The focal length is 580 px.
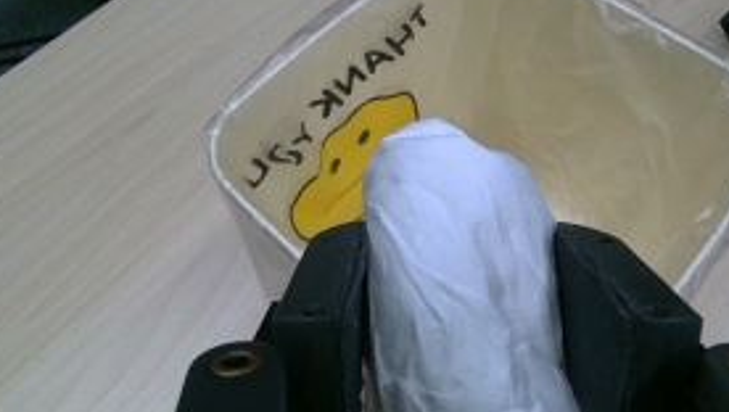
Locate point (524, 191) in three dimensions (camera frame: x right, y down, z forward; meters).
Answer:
(0.030, -0.003, 0.106)

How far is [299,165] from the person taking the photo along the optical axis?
25.2 centimetres

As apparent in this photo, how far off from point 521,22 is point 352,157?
102mm

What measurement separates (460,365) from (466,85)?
0.804 ft

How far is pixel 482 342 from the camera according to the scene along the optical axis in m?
0.087

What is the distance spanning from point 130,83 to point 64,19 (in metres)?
1.157

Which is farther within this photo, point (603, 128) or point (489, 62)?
point (489, 62)

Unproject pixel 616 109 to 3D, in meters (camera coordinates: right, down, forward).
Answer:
(0.113, -0.043, 0.250)

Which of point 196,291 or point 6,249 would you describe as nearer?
point 196,291

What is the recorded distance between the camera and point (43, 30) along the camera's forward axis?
1.394m

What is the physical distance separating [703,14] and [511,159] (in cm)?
38.9

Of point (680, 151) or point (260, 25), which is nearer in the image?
point (680, 151)

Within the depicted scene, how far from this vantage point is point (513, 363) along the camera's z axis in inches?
3.40

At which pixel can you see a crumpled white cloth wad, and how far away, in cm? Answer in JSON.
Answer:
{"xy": [463, 320], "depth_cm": 8.8}

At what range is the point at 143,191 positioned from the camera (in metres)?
0.377

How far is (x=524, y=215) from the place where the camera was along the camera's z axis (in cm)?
10.2

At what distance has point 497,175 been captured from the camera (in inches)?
4.16

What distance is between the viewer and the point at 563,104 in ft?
0.898
